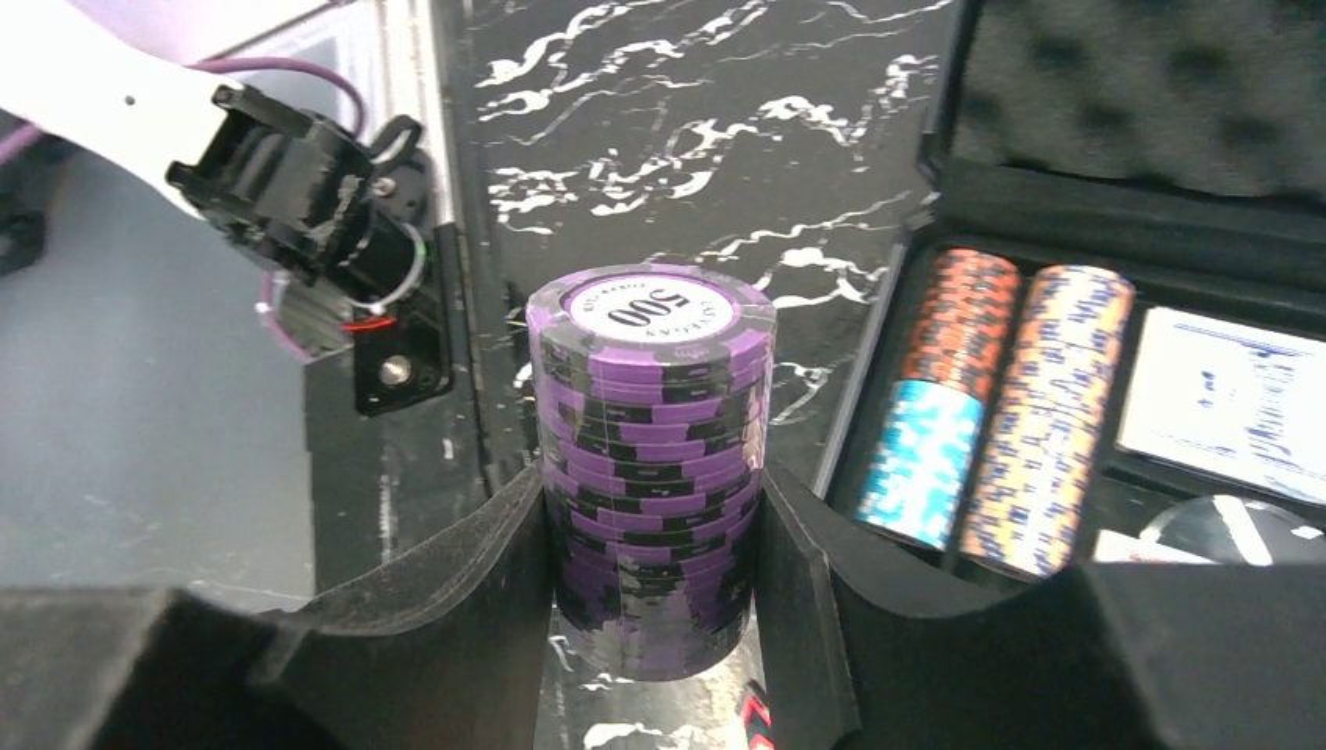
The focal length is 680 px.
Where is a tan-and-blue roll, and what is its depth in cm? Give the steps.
Pixel: (1024, 514)
Edge pixels: (1007, 572), (1092, 268)
Apparent span = √((1092 − 1007)² + (572 − 268)²) = 316 px
Actual span ≈ 13.6 cm
Depth = focal length × actual span ÷ apparent span = 680 × 13.6 ÷ 316 = 29.3 cm
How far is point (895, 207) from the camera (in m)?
0.38
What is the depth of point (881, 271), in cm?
37.0
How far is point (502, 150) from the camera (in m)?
0.48
